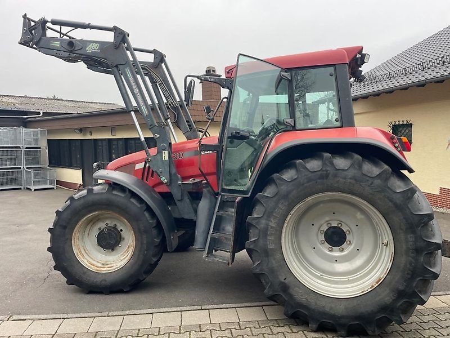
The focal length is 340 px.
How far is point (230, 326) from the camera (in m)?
3.12
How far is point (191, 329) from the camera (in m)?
3.08
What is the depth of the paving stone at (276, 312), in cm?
335.2
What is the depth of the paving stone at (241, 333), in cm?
300.4
